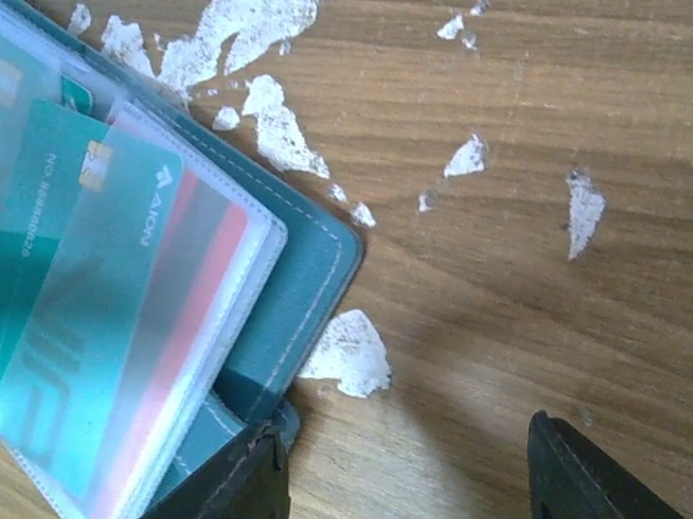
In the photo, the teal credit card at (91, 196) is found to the left of the gripper.
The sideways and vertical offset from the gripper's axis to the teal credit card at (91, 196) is 7 centimeters to the left and 3 centimeters up.
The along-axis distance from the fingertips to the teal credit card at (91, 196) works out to 5 centimeters.
